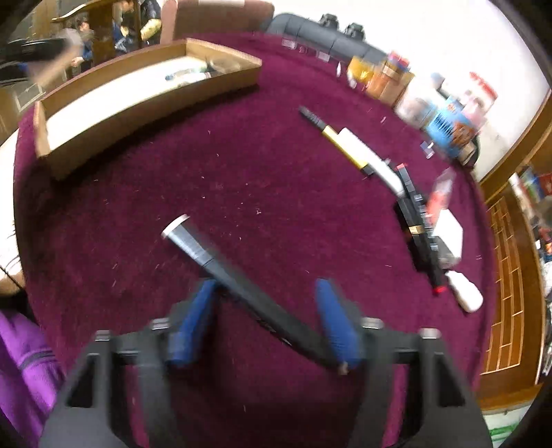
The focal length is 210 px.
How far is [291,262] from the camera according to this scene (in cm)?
14.6

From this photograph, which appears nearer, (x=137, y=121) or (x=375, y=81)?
(x=137, y=121)

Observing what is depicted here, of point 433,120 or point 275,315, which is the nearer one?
point 275,315

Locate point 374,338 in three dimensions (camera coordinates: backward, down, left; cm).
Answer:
(-6.3, 4.2, -4.1)

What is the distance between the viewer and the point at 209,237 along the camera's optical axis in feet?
0.46

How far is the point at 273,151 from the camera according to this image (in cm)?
19.7

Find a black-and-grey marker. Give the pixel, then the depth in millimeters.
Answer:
(238,279), 121 millimeters

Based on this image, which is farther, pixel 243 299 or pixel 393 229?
pixel 393 229

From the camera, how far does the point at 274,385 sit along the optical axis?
0.10m

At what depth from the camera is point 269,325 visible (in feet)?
0.38

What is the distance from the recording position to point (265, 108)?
9.24 inches

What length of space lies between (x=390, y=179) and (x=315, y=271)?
0.15 meters

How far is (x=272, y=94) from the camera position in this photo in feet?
0.85

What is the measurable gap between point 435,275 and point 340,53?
152.0 cm

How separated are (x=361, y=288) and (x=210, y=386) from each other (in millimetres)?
127

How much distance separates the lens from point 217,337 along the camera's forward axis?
11.2 centimetres

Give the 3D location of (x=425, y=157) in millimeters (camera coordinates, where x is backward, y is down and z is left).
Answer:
(-297, -127, -298)

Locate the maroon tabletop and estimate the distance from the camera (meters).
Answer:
[262,179], 0.176 meters

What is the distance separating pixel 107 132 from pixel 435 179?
0.45 meters
